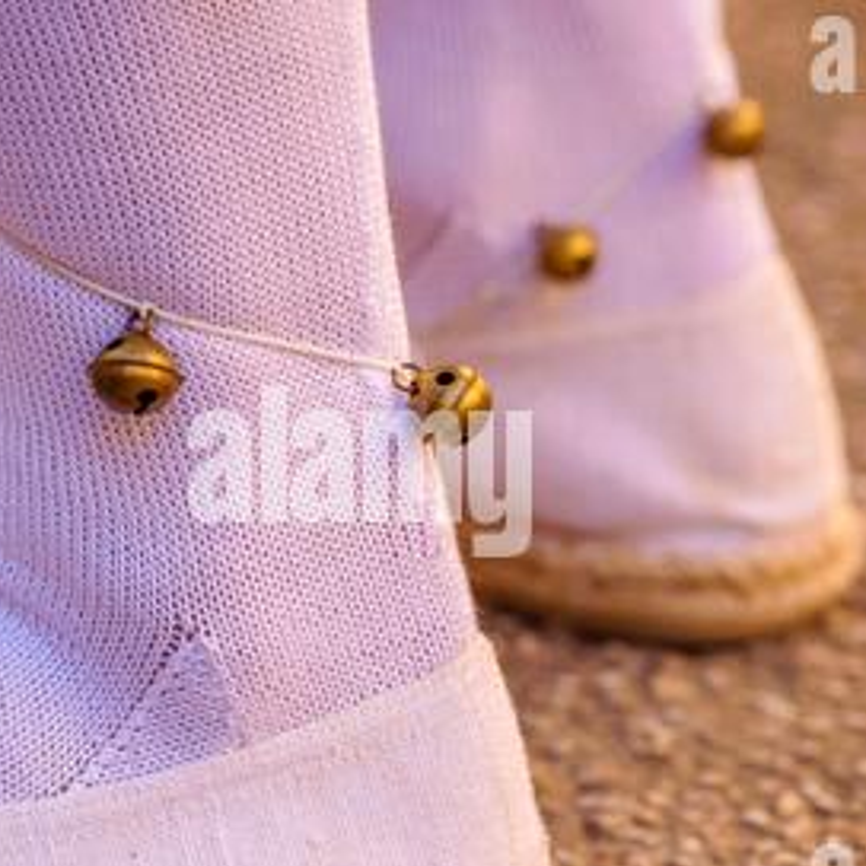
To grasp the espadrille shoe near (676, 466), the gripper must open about 9 cm.
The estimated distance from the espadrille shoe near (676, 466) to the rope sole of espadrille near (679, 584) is 3 cm.
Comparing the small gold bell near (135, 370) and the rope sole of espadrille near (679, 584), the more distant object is the rope sole of espadrille.
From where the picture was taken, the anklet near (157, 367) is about 65 cm away.
